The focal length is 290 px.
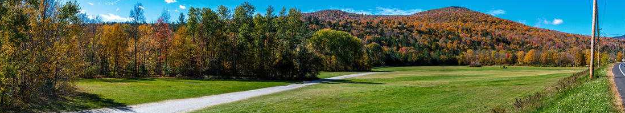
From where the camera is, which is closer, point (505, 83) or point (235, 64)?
point (505, 83)

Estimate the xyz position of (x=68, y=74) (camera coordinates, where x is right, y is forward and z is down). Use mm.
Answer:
(-15971, 18707, 1167)

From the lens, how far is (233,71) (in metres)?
44.0

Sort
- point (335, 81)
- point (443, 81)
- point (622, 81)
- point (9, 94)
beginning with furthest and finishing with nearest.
point (335, 81) > point (443, 81) > point (622, 81) > point (9, 94)

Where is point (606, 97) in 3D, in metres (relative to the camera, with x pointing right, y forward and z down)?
(9.51, 9.88, 1.31)

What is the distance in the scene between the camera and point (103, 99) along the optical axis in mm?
17552

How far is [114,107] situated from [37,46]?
21.2 feet

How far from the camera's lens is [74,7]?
21.1m

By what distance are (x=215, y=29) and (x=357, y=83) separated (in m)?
22.7

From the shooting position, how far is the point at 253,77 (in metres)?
43.4

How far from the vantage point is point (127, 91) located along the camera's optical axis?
21.2 meters

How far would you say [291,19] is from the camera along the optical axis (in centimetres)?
4382

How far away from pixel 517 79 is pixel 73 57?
38351mm

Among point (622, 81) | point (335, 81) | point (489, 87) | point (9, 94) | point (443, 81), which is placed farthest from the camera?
point (335, 81)

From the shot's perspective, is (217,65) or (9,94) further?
(217,65)

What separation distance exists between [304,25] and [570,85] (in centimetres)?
5169

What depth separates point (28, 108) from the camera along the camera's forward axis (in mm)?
14107

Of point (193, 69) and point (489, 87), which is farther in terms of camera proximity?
point (193, 69)

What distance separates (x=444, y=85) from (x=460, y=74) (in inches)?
1010

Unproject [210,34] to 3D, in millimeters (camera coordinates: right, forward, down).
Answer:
(-15390, 43967, -3327)

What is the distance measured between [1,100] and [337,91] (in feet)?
66.7

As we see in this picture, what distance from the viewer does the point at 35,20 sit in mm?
17546

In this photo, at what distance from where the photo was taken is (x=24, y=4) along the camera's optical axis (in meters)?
16.6
